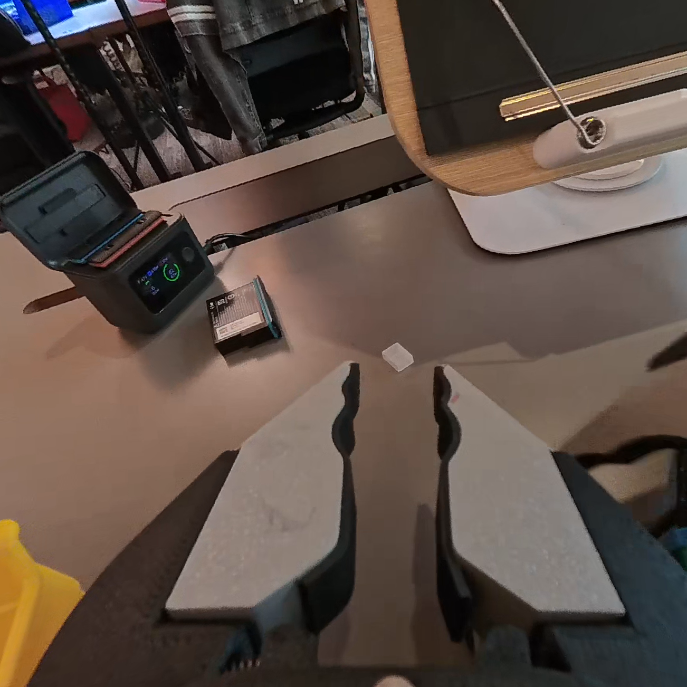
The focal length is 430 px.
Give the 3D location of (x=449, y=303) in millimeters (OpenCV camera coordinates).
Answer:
(69, -21, 267)

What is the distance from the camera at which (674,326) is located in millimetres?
208

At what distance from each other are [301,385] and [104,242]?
0.163 meters

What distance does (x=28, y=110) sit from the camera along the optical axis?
1.813 m

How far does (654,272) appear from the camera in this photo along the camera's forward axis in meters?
0.241

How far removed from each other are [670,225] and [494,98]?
0.169 metres

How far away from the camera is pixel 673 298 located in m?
0.222

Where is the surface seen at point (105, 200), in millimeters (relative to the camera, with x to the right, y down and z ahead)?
(-157, -90, 334)

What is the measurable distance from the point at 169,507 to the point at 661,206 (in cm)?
33.8

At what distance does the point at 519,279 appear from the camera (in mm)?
266

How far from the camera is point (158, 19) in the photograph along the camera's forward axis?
177.2cm

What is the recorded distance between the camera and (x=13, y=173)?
179.6cm

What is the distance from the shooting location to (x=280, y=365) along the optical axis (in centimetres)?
26.3

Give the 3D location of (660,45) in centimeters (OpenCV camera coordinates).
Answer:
(13.7, -12.4, 18.6)

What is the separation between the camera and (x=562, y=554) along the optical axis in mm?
63
